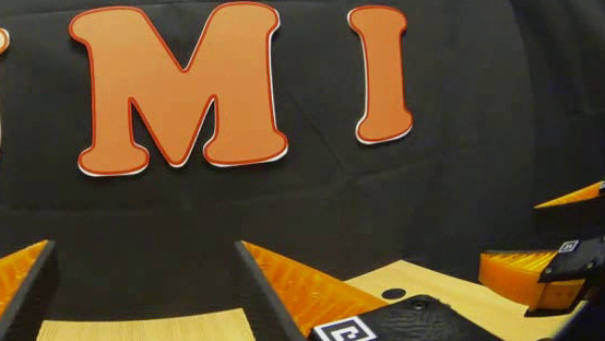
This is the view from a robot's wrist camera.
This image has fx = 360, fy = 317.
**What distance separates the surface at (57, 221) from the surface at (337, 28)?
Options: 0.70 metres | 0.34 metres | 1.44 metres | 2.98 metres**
0.70 metres

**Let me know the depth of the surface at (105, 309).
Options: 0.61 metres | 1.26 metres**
0.61 metres

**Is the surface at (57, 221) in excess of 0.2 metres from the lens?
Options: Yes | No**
Yes

